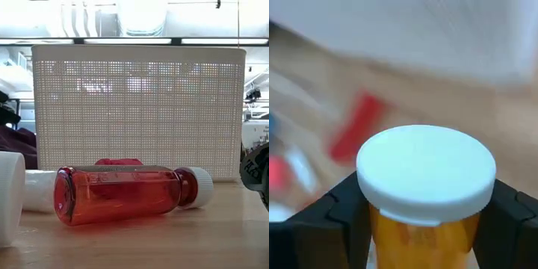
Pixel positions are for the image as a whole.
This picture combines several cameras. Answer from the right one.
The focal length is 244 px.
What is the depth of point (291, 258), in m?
0.036
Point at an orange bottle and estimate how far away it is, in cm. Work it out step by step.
Position in the image: (424, 187)
Endpoints: (365, 197), (490, 197)
Apparent size = 490 − 365 = 125 px
Physical size ≈ 3.6 cm
Depth = focal length × physical size / apparent size = 244 × 3.6 / 125 = 7.0 cm
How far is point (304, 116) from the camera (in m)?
0.455
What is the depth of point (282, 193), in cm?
44.1
